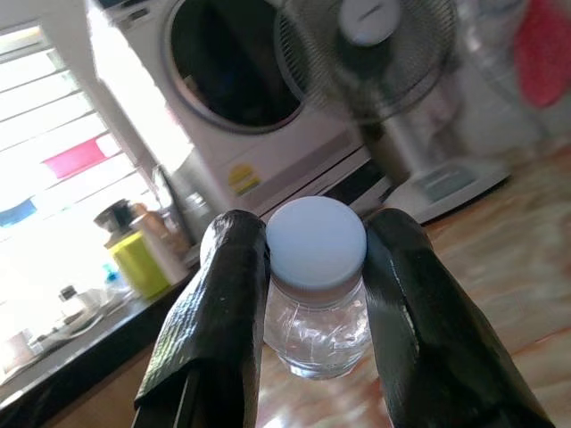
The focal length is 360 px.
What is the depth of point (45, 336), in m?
1.283
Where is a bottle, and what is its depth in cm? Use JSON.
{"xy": [316, 325], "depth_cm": 11.3}
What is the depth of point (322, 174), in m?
1.087
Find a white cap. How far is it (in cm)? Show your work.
Position in the image: (316, 235)
Opposite edges: (313, 196), (321, 299)
Size in pixels = √((321 - 313)² + (299 - 196)²) = 103 px
True size ≈ 2.9 cm
Distance from the camera = focal length × true size / size in pixels = 360 × 2.9 / 103 = 10.1 cm
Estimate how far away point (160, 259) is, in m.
1.098
